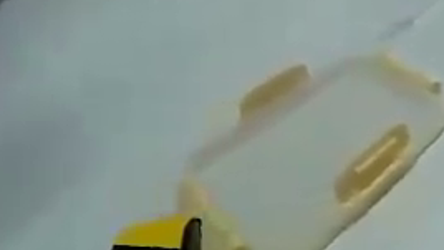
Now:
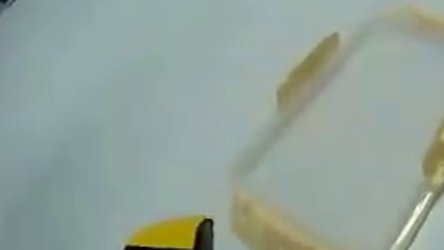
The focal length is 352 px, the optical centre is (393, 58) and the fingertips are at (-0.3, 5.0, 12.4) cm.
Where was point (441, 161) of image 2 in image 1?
[357, 191]
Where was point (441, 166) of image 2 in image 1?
[356, 195]
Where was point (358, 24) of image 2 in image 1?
[332, 61]
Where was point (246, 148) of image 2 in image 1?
[204, 148]
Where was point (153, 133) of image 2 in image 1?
[136, 120]
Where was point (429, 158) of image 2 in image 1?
[343, 184]
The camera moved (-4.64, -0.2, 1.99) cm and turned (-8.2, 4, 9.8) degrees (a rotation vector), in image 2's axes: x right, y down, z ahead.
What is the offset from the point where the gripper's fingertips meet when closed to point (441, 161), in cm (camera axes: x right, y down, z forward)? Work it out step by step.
Match in image 1: (357, 191)
Lens distortion: small
Without the rotation = (357, 191) rotated by (8.2, -4, -9.8) degrees = (352, 143)
Shift in x = 352 - 441 = -89 px
Pixels from centre = 352 - 393 = -41 px
Depth = (focal length * move right - pixels from centre * move ahead) / shift = (352 * (-4.64) - (-41) * 1.99) / (-89) = (-1633.28 - (-81.59)) / (-89) = -1551.69 / (-89) = 17.4 cm
Right of the camera ≈ 2.5 cm
Down from the camera ≈ 5.3 cm
From the fingertips = (right, down, depth) - fingertips = (2.5, 5.3, 17.4) - (-0.3, 5.0, 12.4) = (2.8, 0.3, 5.0) cm
Between the fingers? no
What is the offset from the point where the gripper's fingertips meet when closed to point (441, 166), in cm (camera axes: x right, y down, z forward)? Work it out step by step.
Match in image 1: (356, 195)
Lens distortion: small
Without the rotation = (356, 195) rotated by (8.2, -4, -9.8) degrees = (352, 147)
Shift in x = 352 - 441 = -89 px
Pixels from centre = 352 - 393 = -41 px
Depth = (focal length * move right - pixels from centre * move ahead) / shift = (352 * (-4.64) - (-41) * 1.99) / (-89) = (-1633.28 - (-81.59)) / (-89) = -1551.69 / (-89) = 17.4 cm
Right of the camera ≈ 2.5 cm
Down from the camera ≈ 5.5 cm
From the fingertips = (right, down, depth) - fingertips = (2.5, 5.5, 17.4) - (-0.3, 5.0, 12.4) = (2.8, 0.5, 5.0) cm
Between the fingers? no
